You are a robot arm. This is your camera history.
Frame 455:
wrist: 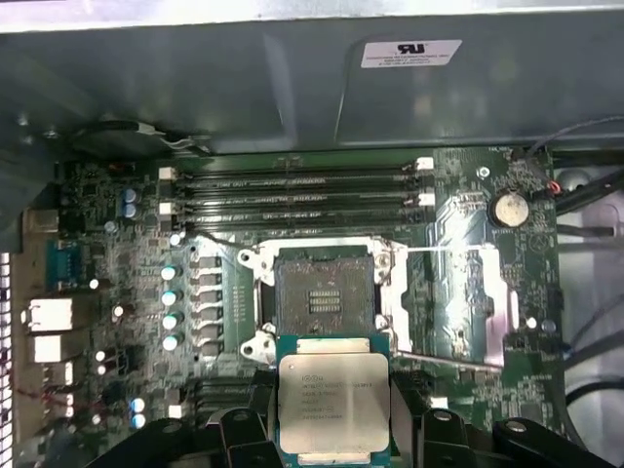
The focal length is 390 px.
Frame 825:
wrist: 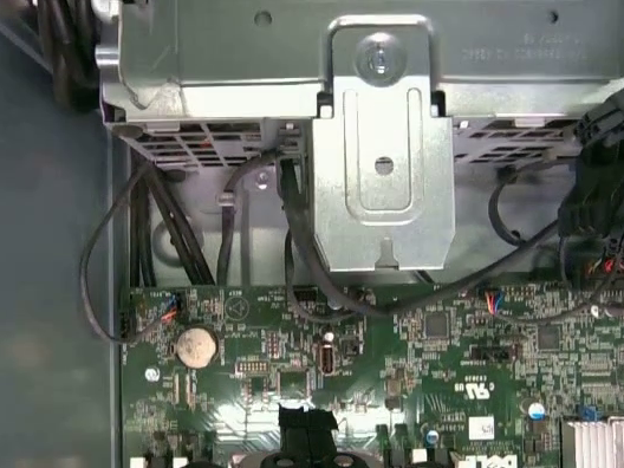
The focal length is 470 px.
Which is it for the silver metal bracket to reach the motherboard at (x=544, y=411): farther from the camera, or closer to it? farther
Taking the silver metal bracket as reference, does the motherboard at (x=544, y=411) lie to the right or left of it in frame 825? right
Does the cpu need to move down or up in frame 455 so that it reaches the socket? up
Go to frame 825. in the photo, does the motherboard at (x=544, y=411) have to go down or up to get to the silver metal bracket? up
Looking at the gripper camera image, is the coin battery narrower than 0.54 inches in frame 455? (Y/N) N
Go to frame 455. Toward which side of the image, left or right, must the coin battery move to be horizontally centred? left
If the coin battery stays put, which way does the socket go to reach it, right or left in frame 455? right
